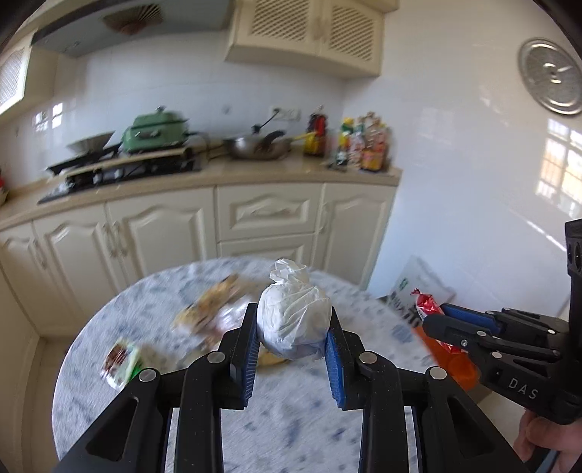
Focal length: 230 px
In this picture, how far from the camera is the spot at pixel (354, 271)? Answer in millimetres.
1159 millimetres.
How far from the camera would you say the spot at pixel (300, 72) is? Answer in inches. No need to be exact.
44 inches.
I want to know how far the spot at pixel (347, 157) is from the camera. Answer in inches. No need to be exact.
41 inches.
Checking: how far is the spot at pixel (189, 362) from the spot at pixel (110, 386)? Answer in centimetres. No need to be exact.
12 centimetres.
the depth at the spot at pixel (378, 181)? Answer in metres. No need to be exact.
0.94 metres.
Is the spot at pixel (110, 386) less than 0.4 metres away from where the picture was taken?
Yes.
